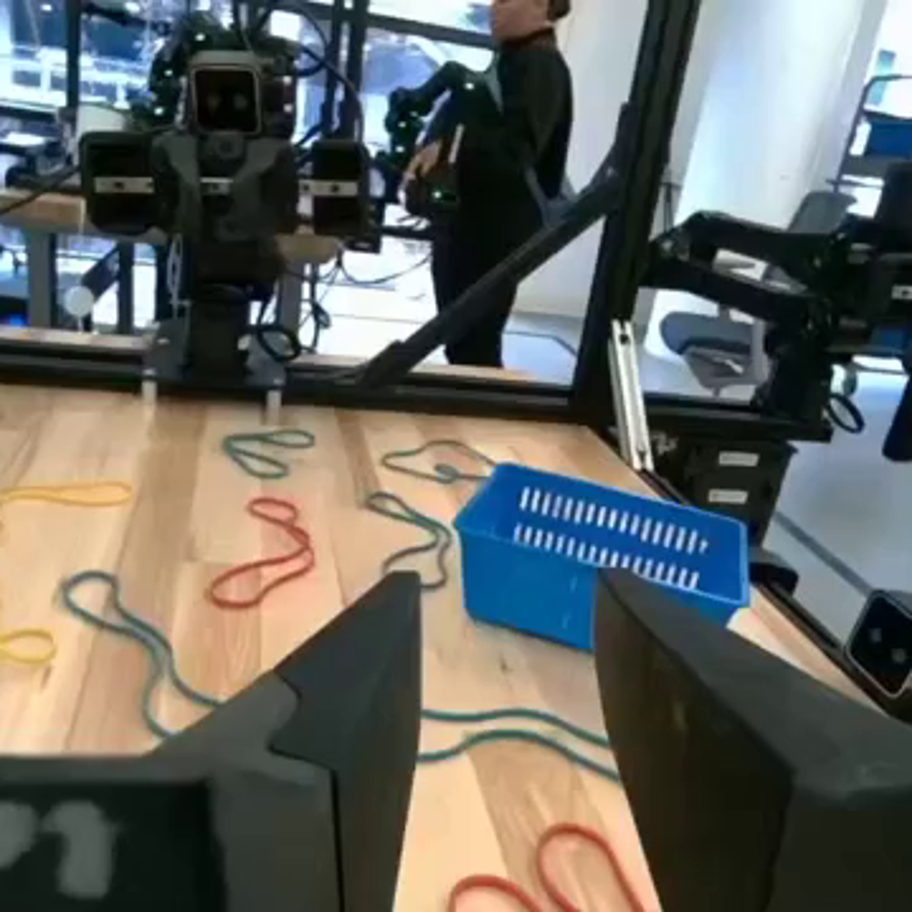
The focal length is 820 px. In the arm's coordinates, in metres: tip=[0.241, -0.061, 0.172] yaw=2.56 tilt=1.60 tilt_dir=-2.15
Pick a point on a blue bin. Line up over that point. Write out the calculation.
Blue bin: at (551, 528)
Spot straight below the gripper: below the image
Gap right in the image ≈ 0.083 m
Gap up in the image ≈ 0.389 m
Image right, in the arm's axes = (cos(yaw), sin(yaw)) = (cos(2.56), sin(2.56)) = (-0.836, 0.549)
Image up, in the arm's axes = (-sin(yaw), cos(yaw)) = (-0.549, -0.836)
Move = gap right × image right + gap up × image up = 0.083 × (-0.836, 0.549) + 0.389 × (-0.549, -0.836) = (-0.283, -0.280) m
Goal = tip + move = (0.241, -0.061) + (-0.283, -0.280) = (-0.042, -0.341) m
Distance to move = √((-0.283)² + (-0.280)²) = 0.398 m
Lined up before moving (within 0.02 m)? 0.398 ≥ 0.02, so no
